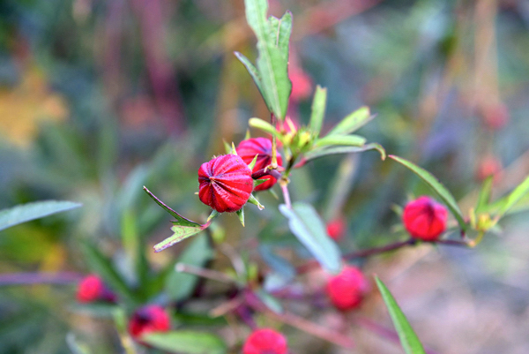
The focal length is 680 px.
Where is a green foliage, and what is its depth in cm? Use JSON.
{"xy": [313, 234], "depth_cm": 32.9}
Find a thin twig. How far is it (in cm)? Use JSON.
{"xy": [204, 273], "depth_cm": 45.2}
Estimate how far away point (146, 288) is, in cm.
49.2
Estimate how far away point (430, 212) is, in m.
0.375
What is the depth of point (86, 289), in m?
0.494
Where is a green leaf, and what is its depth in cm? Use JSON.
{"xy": [345, 151], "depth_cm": 33.7}
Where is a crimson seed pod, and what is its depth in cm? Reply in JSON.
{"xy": [225, 183], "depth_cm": 30.9}
